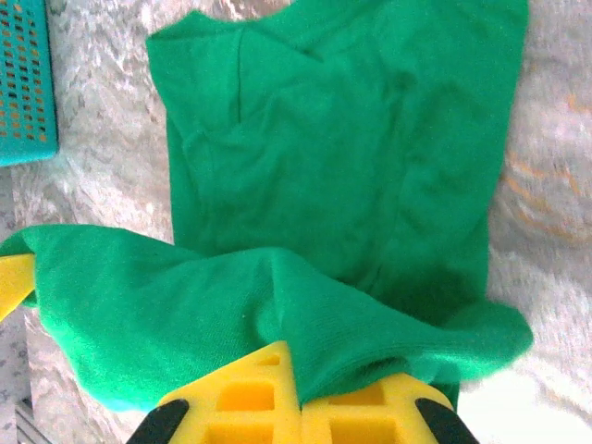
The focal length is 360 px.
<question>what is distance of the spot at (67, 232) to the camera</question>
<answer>About 19.0 cm.</answer>
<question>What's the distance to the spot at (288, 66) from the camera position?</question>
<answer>About 23.0 cm.</answer>
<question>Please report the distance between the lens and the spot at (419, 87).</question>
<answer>About 18.6 cm.</answer>
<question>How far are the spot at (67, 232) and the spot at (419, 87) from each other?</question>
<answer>About 20.0 cm.</answer>
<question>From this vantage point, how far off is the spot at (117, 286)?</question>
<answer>About 15.7 cm.</answer>
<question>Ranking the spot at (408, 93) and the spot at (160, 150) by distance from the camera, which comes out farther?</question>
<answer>The spot at (160, 150).</answer>
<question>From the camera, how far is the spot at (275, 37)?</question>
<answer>About 23.4 cm.</answer>
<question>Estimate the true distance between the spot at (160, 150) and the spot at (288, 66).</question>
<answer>About 15.3 cm.</answer>
